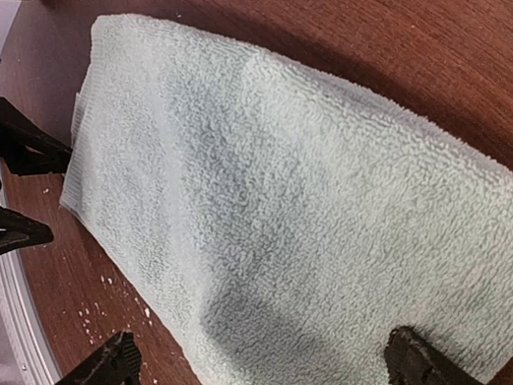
Seen from my wrist camera, is the towel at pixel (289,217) above or below my line, and how far?
1: up: 32 mm
2: down: 32 mm
1
Is the towel beyond where the jaws end up after a 18 mm advance along their pointing direction?
1: No
2: Yes
2
side-to-side offset of the towel from fingertips
right: 8 mm
